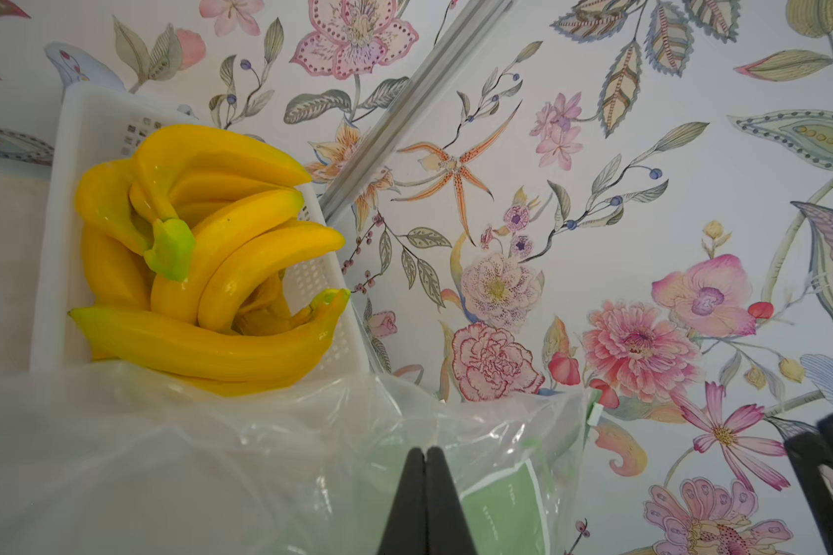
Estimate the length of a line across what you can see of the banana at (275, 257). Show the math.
Physical size ≈ 14.5 cm
Opposite edges: (197, 315), (320, 225)
Apparent size = sqrt((320 - 197)^2 + (315 - 225)^2) = 152 px
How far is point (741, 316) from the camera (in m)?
0.353
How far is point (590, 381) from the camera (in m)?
0.432
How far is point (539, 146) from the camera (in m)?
0.461
